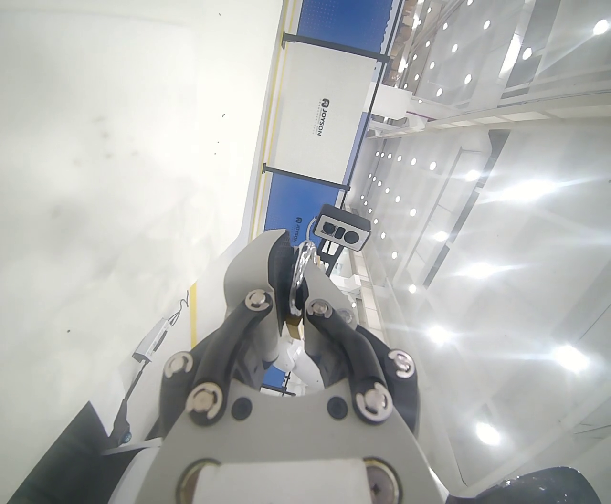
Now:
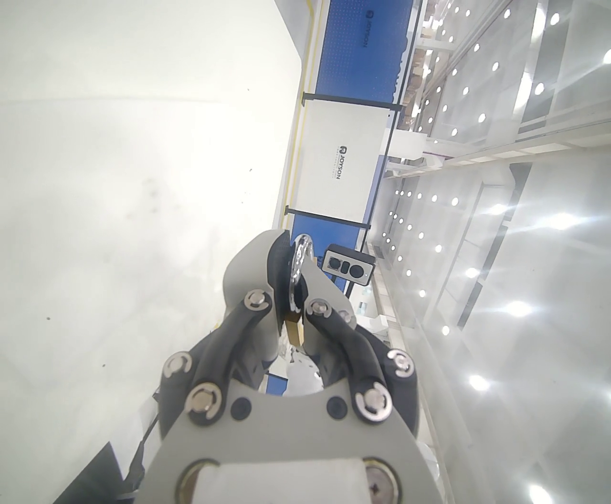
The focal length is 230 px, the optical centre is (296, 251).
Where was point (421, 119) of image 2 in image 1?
[408, 75]
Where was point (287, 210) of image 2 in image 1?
[265, 168]
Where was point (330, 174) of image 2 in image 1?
[310, 130]
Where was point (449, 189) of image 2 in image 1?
[429, 153]
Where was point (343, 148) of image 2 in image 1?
[326, 101]
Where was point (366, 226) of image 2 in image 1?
[346, 187]
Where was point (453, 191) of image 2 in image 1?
[432, 155]
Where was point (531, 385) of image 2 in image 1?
[485, 338]
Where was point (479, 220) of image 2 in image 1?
[453, 186]
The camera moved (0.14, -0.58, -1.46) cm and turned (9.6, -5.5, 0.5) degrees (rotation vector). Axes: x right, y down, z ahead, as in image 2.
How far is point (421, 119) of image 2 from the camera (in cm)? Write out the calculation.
In image 1: (408, 75)
Lens distortion: too large to triangulate
Depth ≈ 570.9 cm
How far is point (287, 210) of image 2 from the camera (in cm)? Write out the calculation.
In image 1: (265, 168)
Lens distortion: small
Without the rotation = (265, 168) rotated by (-9.6, 5.5, -0.5) degrees = (288, 210)
Disparity in x = 288 − 287 = 1 px, too small to triangulate
Depth ≈ 322.5 cm
